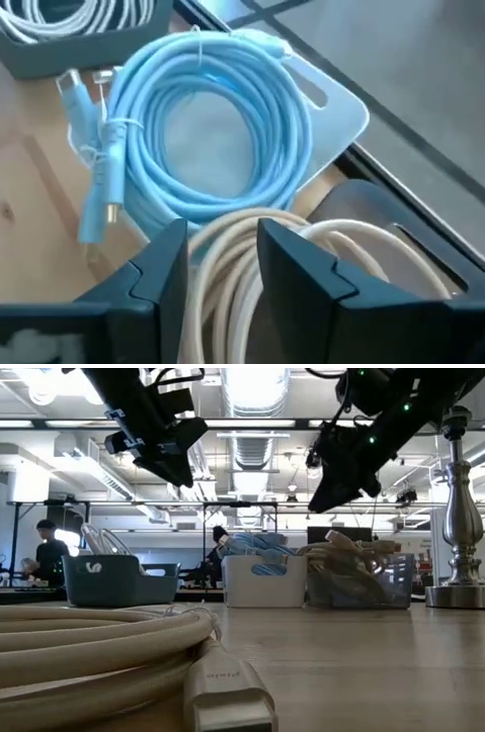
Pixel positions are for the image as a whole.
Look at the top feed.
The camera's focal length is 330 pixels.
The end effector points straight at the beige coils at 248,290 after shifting 0.014 m right and 0.054 m down.
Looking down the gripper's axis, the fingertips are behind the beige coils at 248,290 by 0.039 m.
